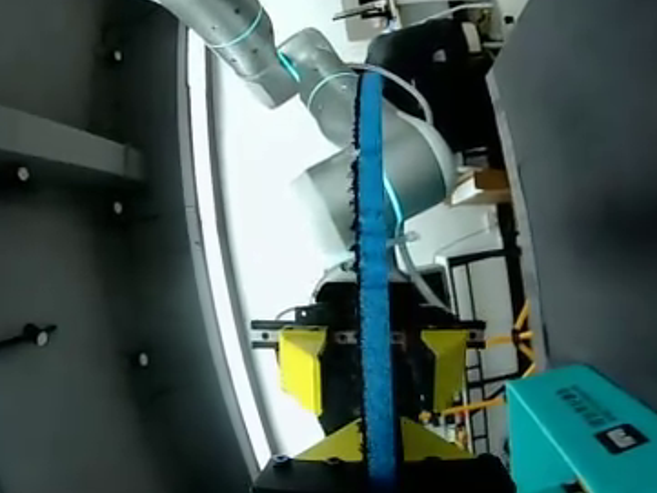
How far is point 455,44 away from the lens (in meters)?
1.942

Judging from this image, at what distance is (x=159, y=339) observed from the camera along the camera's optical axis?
3.095m

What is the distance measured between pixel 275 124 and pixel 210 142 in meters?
0.594

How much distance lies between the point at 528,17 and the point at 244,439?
11.020ft

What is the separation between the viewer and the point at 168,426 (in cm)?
307.3

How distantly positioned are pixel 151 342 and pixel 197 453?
3.661 feet

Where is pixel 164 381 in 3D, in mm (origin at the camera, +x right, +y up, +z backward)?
(-1514, -1167, -3102)

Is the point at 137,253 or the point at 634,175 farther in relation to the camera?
the point at 137,253

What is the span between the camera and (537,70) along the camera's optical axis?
1.868 feet

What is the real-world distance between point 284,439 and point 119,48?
4.151m

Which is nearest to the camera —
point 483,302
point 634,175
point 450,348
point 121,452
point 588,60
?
point 450,348

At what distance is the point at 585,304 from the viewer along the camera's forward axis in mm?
546

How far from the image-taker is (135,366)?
288.7 centimetres

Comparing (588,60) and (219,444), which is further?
(219,444)

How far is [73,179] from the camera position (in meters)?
2.331

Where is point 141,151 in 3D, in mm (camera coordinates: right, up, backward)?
(-1651, 831, -3007)

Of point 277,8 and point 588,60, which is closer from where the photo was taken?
point 588,60

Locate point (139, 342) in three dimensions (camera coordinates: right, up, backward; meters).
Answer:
(-1.695, -0.804, -3.029)

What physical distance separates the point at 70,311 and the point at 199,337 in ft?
3.810

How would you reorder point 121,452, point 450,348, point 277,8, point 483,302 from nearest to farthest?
1. point 450,348
2. point 121,452
3. point 483,302
4. point 277,8

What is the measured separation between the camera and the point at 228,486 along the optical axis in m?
3.074

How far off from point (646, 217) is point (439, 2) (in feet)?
10.199

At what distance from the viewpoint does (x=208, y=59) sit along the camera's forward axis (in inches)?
128.51
